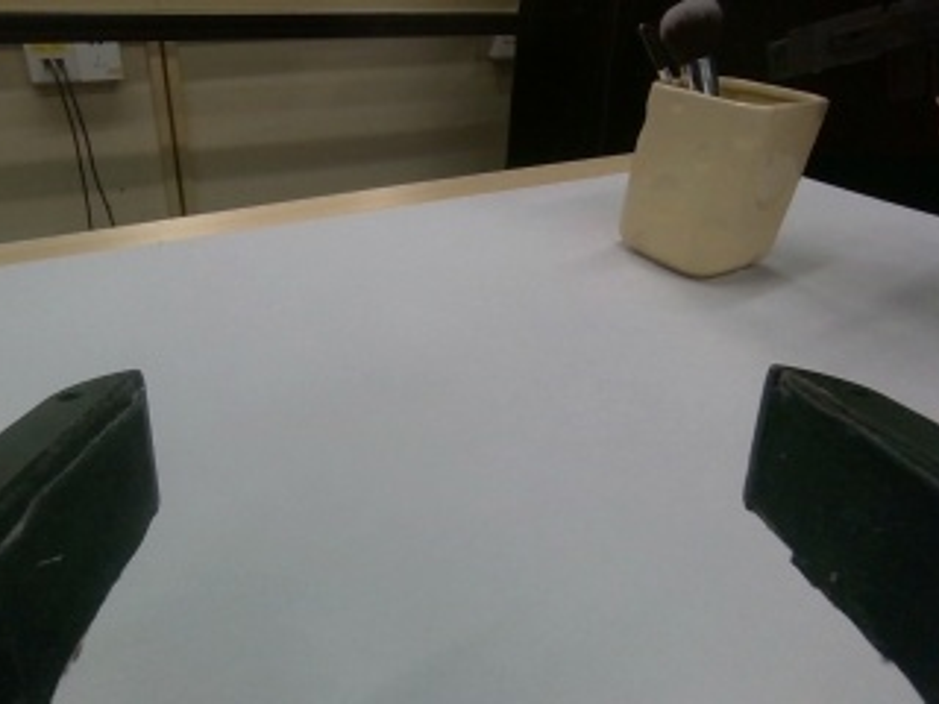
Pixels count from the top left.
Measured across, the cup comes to 9.7 cm.
